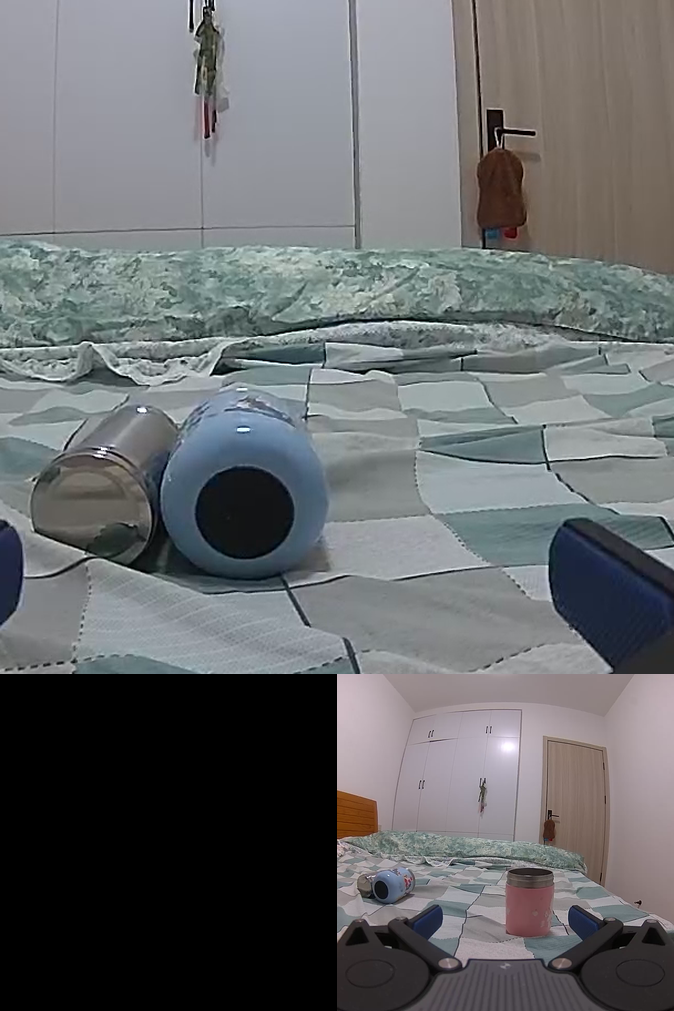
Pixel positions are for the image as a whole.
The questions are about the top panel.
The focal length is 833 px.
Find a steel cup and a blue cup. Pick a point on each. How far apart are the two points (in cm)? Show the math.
Steel cup: pixel (104, 500), depth ≈ 38.2 cm
Blue cup: pixel (245, 498), depth ≈ 37.3 cm
Offset in the image plane ≈ 6.8 cm
Depth offset = 38.2 - 37.3 = 0.9 cm
Distance = sqrt(offset in the image plane^2 + depth offset^2) = sqrt(6.8^2 + 0.9^2) = 6.9 cm
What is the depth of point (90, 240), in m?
2.24
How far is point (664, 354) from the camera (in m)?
1.02
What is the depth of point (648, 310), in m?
1.16
